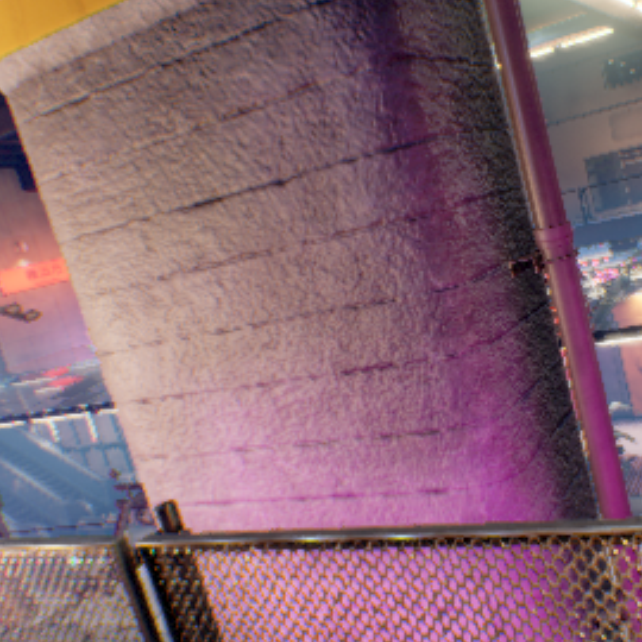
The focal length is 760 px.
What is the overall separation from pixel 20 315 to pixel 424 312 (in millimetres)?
8374

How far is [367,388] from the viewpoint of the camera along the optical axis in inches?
179

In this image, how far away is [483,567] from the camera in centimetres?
443

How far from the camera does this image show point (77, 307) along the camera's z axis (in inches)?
1564

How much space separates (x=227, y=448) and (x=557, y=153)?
43.6 meters

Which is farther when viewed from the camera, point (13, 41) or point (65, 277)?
point (65, 277)

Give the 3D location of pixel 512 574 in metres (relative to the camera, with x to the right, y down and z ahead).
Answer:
(1.15, 1.51, 4.37)

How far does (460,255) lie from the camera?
4.16 meters

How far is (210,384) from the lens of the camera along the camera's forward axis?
5.27m

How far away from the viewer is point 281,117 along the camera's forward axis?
4.40 metres

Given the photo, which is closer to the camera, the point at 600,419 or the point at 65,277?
the point at 600,419

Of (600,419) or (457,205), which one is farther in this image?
(600,419)

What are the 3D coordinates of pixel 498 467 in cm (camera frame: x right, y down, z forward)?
(103, 85, 428)

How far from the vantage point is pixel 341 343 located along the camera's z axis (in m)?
4.58

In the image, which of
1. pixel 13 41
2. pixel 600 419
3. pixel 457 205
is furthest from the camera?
pixel 13 41

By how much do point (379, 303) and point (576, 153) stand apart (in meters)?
43.6

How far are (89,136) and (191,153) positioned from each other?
82 centimetres

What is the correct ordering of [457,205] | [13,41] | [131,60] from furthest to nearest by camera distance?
[13,41] > [131,60] > [457,205]

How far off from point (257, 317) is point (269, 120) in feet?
3.91

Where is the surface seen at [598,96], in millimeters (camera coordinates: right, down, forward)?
(16228, -13232, 42436)

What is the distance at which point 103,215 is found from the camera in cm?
540

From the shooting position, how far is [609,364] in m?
25.2

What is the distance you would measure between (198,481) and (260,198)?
2120 mm
